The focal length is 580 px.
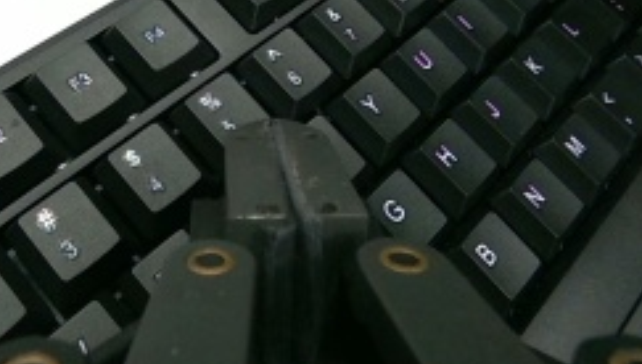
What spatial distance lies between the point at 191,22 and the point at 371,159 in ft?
0.159

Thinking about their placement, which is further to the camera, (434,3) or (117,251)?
(434,3)

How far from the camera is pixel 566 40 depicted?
15.3 cm

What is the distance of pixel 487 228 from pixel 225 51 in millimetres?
65

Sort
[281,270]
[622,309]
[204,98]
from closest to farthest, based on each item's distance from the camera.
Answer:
[281,270] < [204,98] < [622,309]

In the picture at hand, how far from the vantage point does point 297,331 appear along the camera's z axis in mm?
82

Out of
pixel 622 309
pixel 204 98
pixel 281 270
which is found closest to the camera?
pixel 281 270

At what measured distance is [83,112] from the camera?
10.1 cm

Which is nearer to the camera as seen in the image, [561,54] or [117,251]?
[117,251]

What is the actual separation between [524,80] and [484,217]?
1.49 inches

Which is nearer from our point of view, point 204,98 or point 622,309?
point 204,98

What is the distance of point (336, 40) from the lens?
0.127 metres

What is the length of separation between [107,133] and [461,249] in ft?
0.241

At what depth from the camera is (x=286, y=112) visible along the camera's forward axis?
0.119m

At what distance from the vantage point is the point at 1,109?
96 millimetres

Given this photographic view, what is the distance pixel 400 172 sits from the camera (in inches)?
4.80

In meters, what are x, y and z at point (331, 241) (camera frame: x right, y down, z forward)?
(0.001, 0.008, 0.077)

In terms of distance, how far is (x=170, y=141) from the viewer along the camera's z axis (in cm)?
10.6

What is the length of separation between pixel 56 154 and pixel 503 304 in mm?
90

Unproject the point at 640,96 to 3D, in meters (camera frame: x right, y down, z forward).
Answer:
(0.078, -0.022, 0.154)

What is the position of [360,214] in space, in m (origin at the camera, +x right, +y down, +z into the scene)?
(0.005, 0.004, 0.078)

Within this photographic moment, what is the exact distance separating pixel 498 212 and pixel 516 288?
0.052ft

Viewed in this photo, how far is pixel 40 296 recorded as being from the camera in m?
0.092
